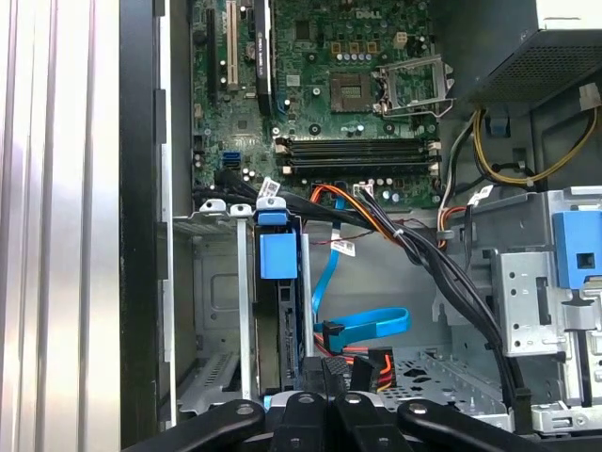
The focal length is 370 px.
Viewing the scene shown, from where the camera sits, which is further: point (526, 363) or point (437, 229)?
point (437, 229)

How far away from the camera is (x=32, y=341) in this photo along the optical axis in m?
0.36

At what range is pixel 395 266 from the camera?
15.17 inches

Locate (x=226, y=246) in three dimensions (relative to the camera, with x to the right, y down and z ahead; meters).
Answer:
(-0.073, 0.015, 0.373)

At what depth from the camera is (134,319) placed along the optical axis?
19.7 centimetres

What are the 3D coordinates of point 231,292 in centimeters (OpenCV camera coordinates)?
(-6.7, 6.1, 37.1)

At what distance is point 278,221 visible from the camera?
21.7 cm

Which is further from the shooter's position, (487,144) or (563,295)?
(487,144)

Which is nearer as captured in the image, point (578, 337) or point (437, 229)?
point (578, 337)

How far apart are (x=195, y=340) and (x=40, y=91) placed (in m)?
0.30

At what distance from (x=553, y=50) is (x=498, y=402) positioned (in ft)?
0.81

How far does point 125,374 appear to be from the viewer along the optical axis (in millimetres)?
195

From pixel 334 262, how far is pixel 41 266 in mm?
290

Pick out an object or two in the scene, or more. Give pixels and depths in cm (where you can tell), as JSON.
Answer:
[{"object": "motherboard", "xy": [310, 94], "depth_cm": 37.7}, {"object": "disk", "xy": [278, 254], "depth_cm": 22.1}, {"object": "looped blue data cable", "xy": [362, 325]}]

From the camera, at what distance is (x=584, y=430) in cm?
21.3

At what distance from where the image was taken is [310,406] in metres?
0.12

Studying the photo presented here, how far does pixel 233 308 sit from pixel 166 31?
24.6 cm

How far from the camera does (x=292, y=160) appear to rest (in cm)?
35.8
